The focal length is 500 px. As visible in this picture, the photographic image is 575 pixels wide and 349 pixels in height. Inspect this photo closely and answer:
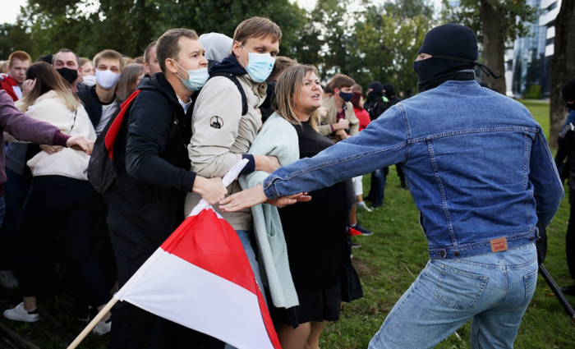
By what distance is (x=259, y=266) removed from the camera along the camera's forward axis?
3.12 meters

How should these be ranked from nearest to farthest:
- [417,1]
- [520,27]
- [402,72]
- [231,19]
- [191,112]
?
[191,112], [231,19], [520,27], [402,72], [417,1]

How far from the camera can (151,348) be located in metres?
3.47

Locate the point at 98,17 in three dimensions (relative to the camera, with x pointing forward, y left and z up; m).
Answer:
(22.83, 8.57, 7.13)

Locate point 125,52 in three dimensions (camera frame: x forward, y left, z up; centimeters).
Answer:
(2252, 727, 549)

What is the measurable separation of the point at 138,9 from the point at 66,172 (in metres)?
19.0

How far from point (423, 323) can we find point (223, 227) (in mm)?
1149

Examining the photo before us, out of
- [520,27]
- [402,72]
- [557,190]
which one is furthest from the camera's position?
[402,72]

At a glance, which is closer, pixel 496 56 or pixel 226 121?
pixel 226 121

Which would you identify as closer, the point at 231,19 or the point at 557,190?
the point at 557,190

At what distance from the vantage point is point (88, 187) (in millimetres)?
3957

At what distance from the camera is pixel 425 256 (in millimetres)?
6531

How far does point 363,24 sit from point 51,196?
41.1 metres

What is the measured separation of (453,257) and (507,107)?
717 millimetres

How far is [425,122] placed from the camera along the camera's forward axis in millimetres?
2225

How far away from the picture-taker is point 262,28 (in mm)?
3084

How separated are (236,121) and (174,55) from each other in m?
0.56

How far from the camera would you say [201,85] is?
2926mm

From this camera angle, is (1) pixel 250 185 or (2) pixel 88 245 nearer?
(1) pixel 250 185

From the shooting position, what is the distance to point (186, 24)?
57.1 ft

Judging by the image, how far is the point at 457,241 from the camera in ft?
7.31

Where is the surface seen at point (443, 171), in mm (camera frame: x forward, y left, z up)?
(2236, -693, 15)

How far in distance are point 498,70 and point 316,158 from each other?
54.9 ft
